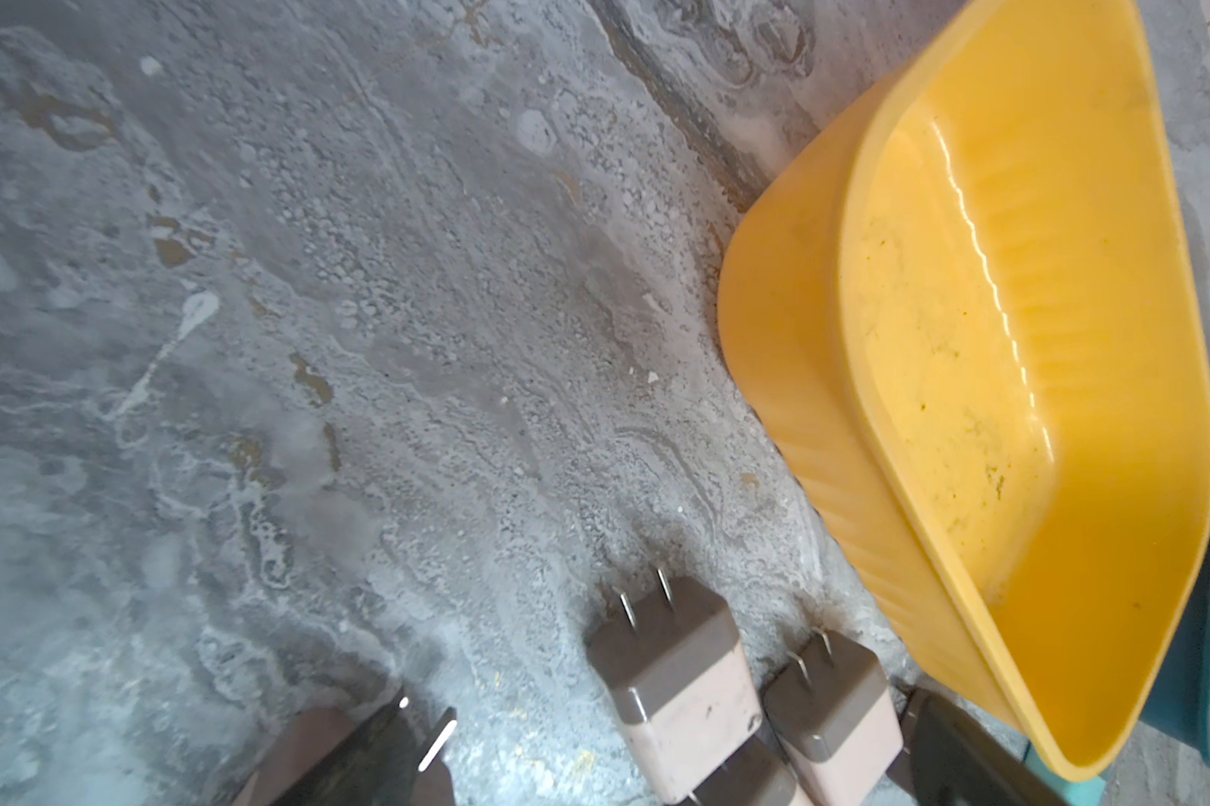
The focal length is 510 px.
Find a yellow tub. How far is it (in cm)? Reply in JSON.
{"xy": [963, 330], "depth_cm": 22.6}
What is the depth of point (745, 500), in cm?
17.9
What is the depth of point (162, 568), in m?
0.11
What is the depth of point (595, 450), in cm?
15.0
